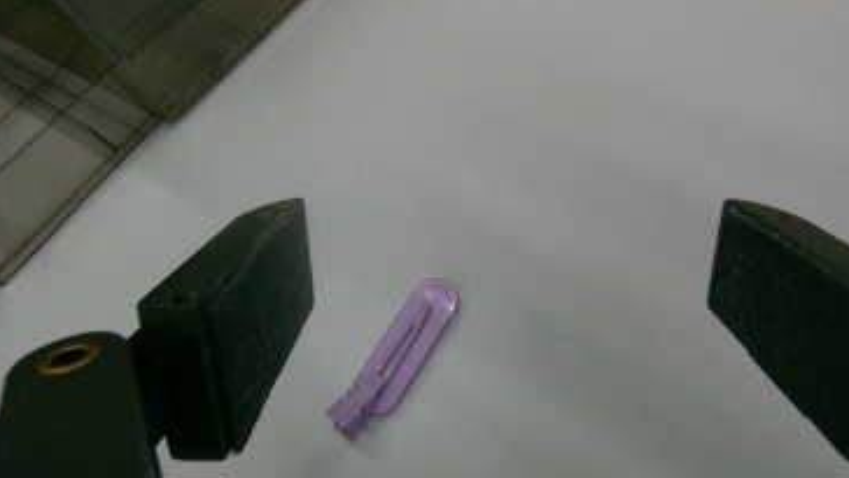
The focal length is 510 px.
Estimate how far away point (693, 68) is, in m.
0.202
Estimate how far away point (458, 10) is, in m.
0.238
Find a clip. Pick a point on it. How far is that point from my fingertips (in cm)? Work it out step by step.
Where the fingertips would meet: at (510, 227), depth: about 11.2 cm
Clip: at (395, 364), depth: about 15.2 cm
Forward = object depth - fingertip depth = 15.2 - 11.2 = 4.0 cm
Right of the fingertips: about -3.1 cm
Down from the fingertips: about 4.4 cm
Straight-line distance = sqrt(forward^2 + right^2 + down^2) = sqrt(4.0^2 + (-3.1)^2 + 4.4^2) = 6.7 cm
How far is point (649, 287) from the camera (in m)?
0.158
